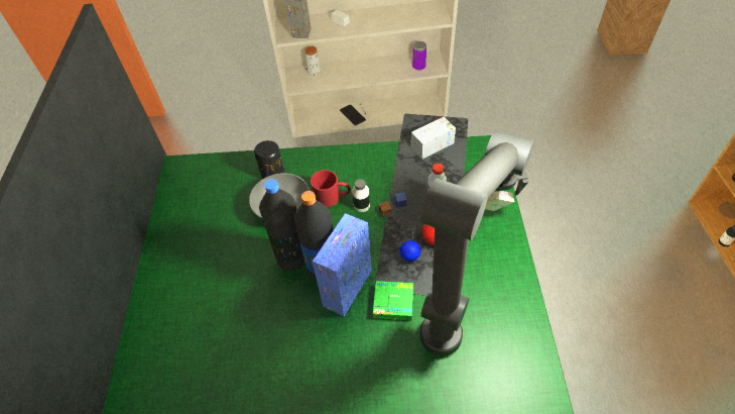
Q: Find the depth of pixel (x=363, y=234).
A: Close to 4.2 ft.
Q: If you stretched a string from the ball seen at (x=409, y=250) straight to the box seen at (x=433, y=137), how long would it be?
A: Around 1.3 ft.
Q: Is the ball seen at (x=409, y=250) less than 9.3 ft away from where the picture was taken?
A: Yes
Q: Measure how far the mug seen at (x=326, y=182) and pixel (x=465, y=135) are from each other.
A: About 1.6 ft.
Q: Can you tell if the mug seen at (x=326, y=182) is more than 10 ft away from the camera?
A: No
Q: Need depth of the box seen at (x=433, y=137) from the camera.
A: Somewhere near 5.5 ft.
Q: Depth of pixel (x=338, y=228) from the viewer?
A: The depth is 4.2 ft.
